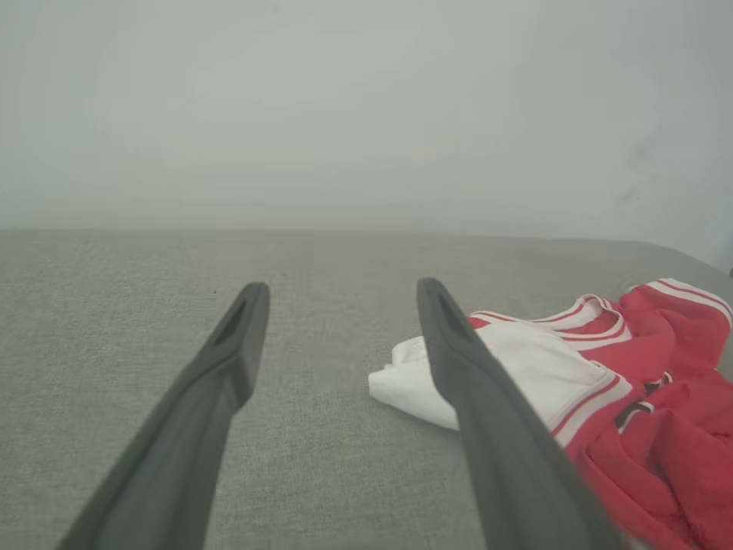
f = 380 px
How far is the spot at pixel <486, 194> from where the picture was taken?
0.689 m.

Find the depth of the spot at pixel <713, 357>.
0.287 m.

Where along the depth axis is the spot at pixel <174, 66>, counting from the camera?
0.471 m.

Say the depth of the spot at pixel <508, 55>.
0.562 m.

